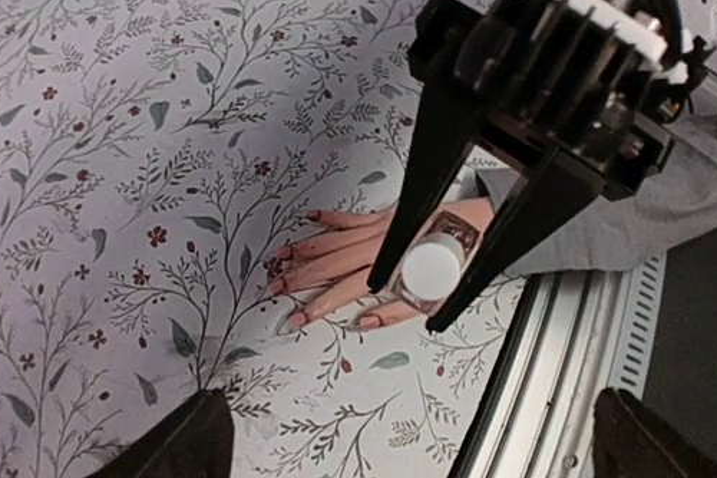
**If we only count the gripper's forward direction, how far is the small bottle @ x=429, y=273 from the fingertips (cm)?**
About 6.6 cm

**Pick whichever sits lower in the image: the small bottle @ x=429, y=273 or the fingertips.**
The fingertips

